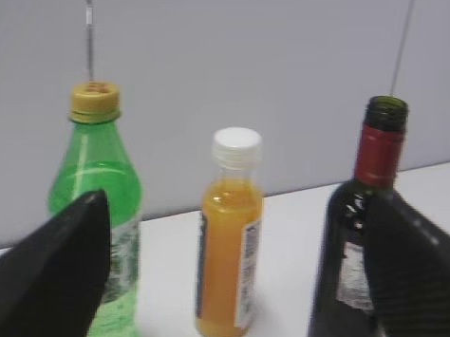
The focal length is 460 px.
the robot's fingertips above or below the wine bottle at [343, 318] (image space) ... above
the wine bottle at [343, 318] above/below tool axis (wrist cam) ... down by 196 mm
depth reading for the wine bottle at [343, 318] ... 343 mm
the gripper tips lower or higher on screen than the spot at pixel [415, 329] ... higher
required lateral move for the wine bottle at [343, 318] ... right
